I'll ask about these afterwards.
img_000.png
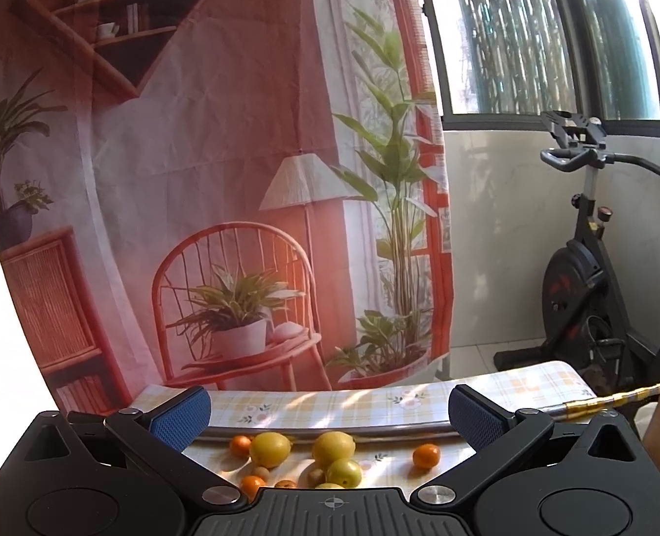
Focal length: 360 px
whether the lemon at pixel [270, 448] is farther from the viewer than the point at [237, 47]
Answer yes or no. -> No
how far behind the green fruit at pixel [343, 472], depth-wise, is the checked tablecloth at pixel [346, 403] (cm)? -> Approximately 20.8 cm
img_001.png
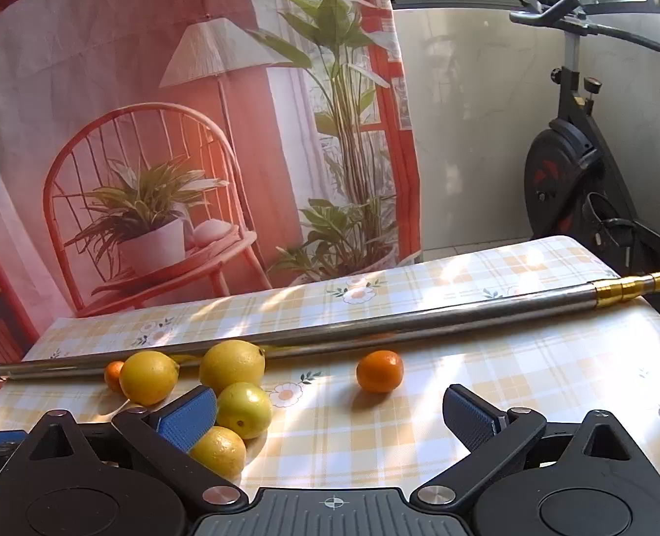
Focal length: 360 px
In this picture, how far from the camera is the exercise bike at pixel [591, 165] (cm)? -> Approximately 78.3 cm
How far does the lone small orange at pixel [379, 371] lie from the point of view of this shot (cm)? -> Approximately 28.4 cm
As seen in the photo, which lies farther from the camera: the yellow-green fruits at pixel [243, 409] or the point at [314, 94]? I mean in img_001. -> The point at [314, 94]
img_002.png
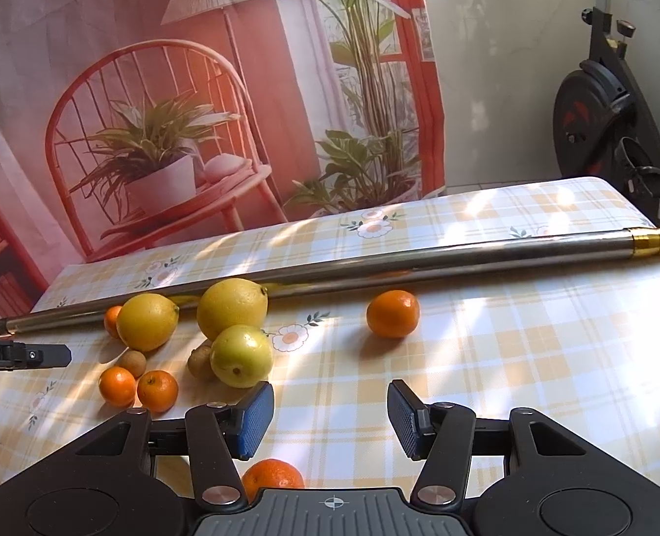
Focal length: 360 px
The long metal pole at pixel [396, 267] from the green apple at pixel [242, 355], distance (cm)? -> Approximately 14.5 cm
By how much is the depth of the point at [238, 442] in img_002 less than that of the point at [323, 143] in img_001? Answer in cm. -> 72.4 cm
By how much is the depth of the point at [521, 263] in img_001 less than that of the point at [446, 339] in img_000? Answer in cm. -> 80.0 cm
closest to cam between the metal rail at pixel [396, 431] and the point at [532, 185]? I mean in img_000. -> The metal rail at pixel [396, 431]
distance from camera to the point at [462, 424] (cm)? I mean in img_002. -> Approximately 8.0 cm
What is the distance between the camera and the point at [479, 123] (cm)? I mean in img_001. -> Approximately 122.7 cm
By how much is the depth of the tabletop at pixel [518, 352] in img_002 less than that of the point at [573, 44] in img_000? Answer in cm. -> 98.4 cm
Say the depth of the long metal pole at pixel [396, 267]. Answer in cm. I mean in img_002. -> Approximately 30.4 cm
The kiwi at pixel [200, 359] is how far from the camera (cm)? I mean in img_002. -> Approximately 27.1 cm
